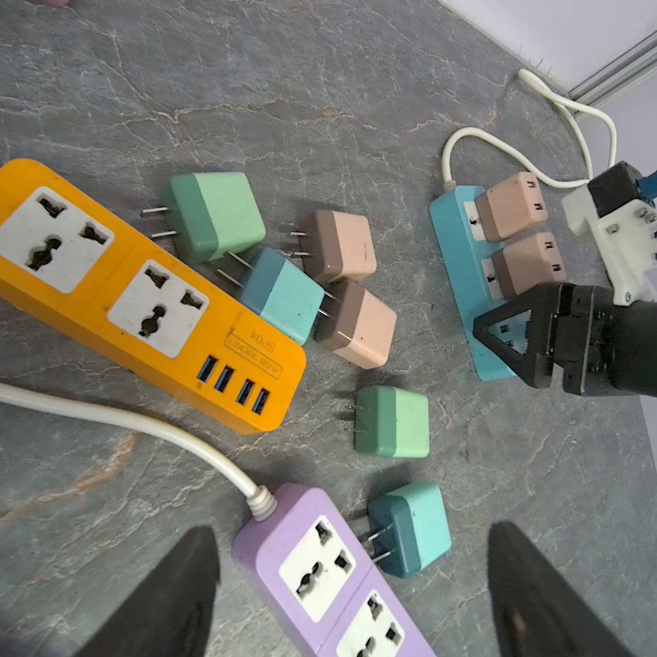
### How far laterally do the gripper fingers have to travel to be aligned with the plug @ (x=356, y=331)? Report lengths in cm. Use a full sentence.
The off-center distance of the plug @ (x=356, y=331) from the gripper centerline is 1.0 cm right.

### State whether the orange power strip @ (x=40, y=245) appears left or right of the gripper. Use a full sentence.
The orange power strip @ (x=40, y=245) lies to the gripper's left.

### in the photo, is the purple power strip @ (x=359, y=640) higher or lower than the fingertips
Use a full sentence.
In the photo, the purple power strip @ (x=359, y=640) appears lower than the fingertips.

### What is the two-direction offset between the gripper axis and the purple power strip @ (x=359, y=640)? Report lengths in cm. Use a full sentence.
The sideways and vertical offset from the gripper's axis to the purple power strip @ (x=359, y=640) is 0.9 cm right and 14.5 cm down.

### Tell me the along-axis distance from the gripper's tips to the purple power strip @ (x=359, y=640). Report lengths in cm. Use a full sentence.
Projected onto the approach axis, the distance from the fingertips to the purple power strip @ (x=359, y=640) comes to 5.7 cm.

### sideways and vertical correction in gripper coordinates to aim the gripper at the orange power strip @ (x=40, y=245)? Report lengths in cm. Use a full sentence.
The sideways and vertical offset from the gripper's axis to the orange power strip @ (x=40, y=245) is 12.5 cm left and 3.6 cm up.

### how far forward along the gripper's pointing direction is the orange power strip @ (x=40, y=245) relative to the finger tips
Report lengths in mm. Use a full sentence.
The remaining forward travel before the fingers are even with the orange power strip @ (x=40, y=245) is 106 mm.

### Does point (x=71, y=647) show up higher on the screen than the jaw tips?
No.

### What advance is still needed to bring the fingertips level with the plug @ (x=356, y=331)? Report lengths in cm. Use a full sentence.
Along the tool axis, the plug @ (x=356, y=331) sits beyond the tool tip by 16.7 cm.

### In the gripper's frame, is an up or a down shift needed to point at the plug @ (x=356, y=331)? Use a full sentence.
In the gripper's own frame, the vertical direction toward the plug @ (x=356, y=331) is down.

